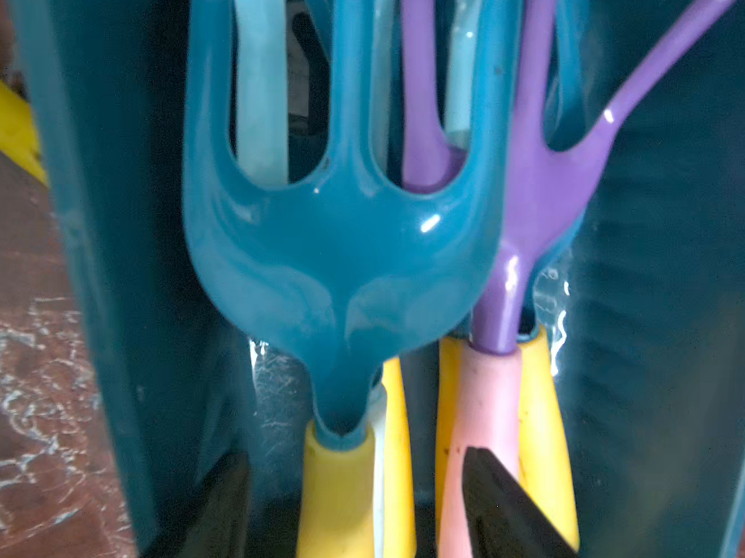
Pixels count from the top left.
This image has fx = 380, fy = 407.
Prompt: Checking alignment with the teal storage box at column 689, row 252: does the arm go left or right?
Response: right

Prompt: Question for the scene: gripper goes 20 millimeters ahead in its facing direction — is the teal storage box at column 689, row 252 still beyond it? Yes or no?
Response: Yes

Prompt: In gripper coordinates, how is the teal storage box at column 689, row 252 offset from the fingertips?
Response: 102 millimeters to the right, 35 millimeters up, 41 millimeters forward

